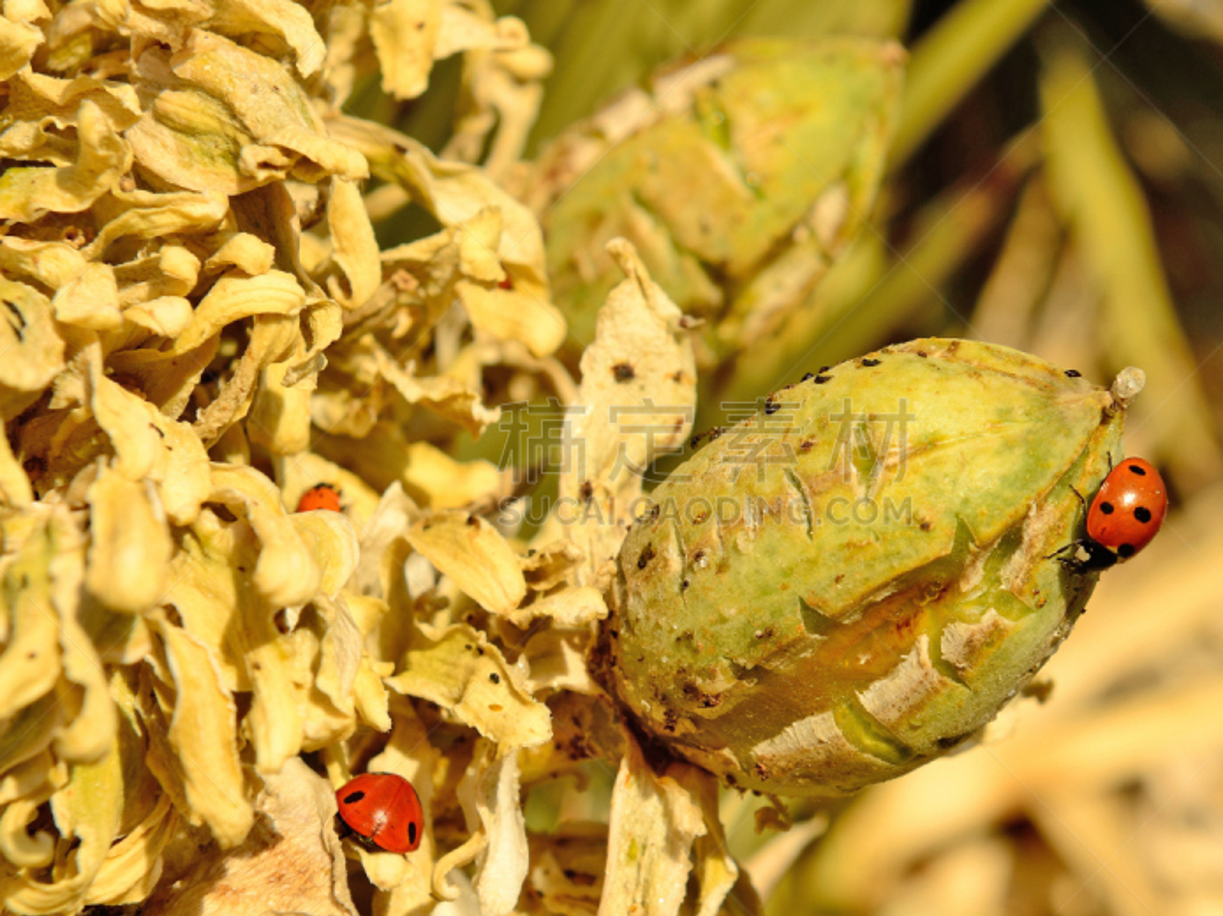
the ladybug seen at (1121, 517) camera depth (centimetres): 11
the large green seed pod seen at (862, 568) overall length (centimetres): 3
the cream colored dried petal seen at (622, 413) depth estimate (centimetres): 12
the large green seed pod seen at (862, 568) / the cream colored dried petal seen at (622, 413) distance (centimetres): 3
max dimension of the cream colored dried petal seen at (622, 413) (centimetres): 2
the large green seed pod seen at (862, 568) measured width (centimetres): 2
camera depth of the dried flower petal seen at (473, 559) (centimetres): 11
